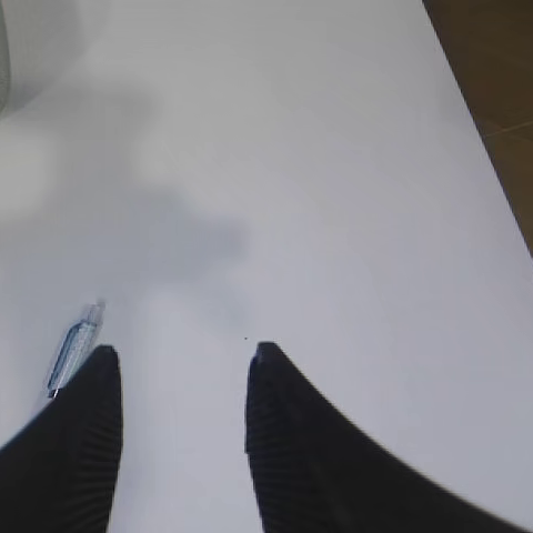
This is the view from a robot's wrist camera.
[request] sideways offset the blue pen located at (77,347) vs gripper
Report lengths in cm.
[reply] Probably 6 cm left.
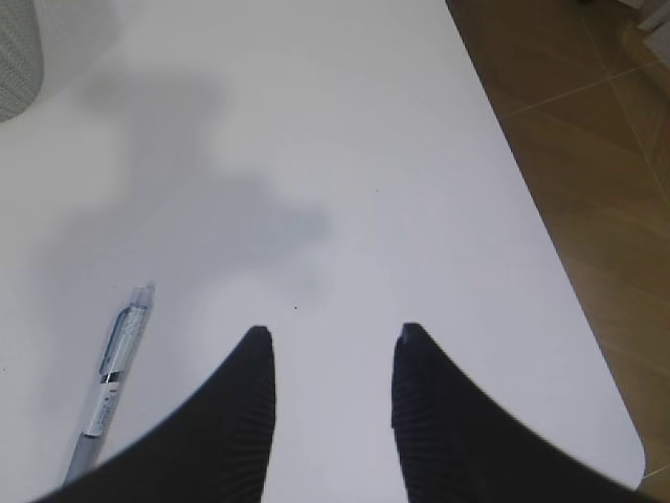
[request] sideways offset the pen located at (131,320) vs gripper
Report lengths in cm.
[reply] Probably 13 cm left.
